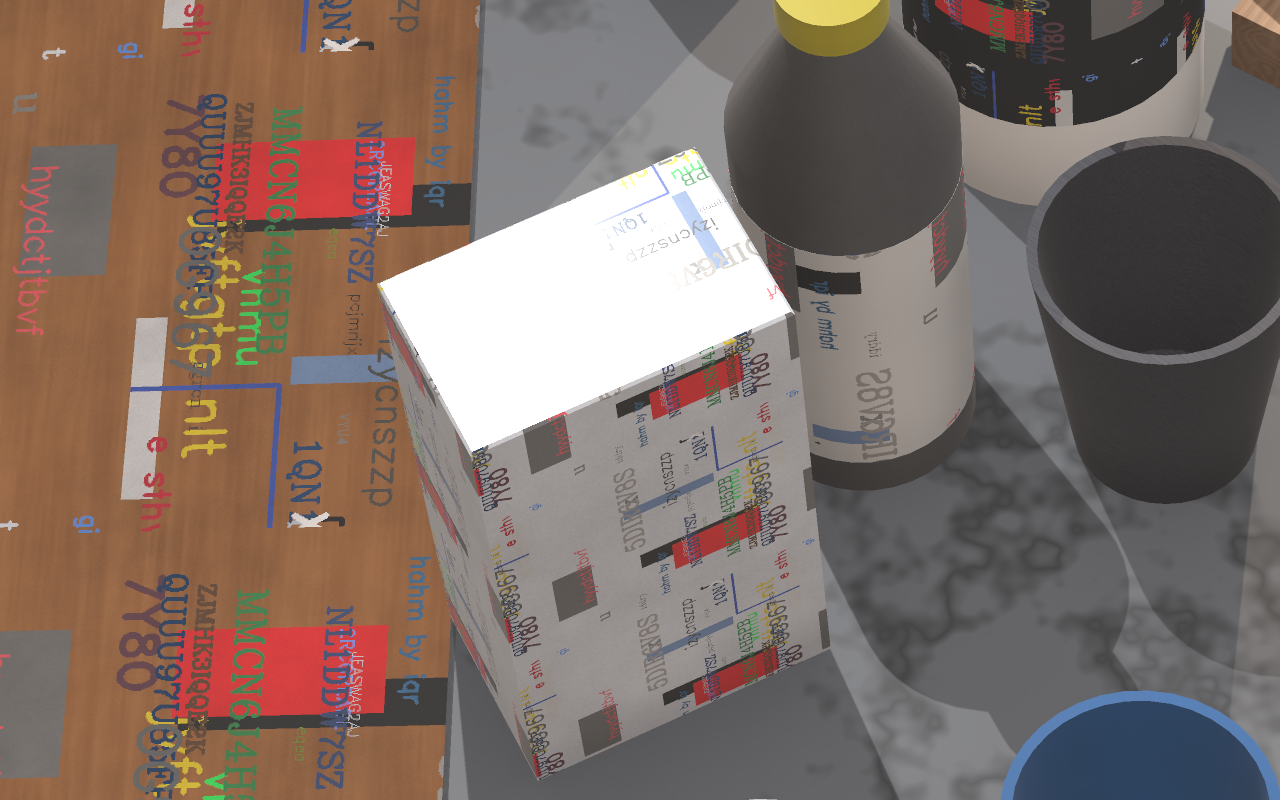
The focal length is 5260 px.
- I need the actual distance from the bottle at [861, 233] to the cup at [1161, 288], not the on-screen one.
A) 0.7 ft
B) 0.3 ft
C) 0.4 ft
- C
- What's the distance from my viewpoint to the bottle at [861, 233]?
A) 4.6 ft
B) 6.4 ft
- A
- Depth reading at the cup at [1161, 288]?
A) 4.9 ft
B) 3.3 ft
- A
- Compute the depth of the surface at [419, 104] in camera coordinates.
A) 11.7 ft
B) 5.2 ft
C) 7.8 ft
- C
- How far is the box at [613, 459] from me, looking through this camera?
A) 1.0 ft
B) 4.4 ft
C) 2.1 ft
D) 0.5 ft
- B
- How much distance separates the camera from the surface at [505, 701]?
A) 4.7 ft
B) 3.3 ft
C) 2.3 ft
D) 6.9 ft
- A
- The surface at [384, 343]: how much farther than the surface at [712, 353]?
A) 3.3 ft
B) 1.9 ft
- A
